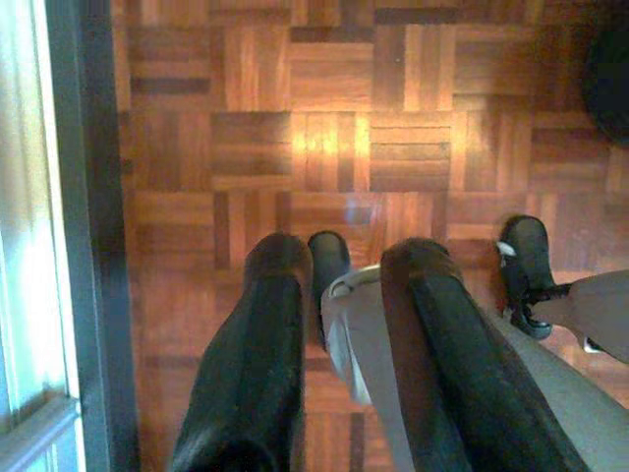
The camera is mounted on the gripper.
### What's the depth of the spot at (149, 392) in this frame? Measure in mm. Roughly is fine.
The z-distance from the camera to the spot at (149, 392) is 649 mm.

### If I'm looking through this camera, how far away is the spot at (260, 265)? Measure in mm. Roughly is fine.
The spot at (260, 265) lies at roughly 83 mm from the camera.

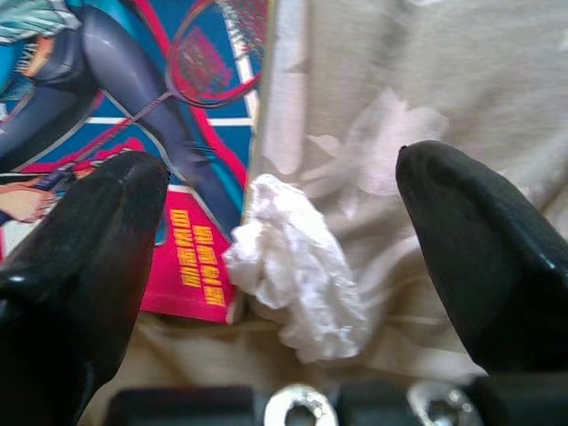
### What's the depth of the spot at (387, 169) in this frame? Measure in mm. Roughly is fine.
The z-distance from the camera to the spot at (387, 169) is 108 mm.

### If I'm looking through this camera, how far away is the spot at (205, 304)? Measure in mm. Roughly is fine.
The spot at (205, 304) lies at roughly 119 mm from the camera.

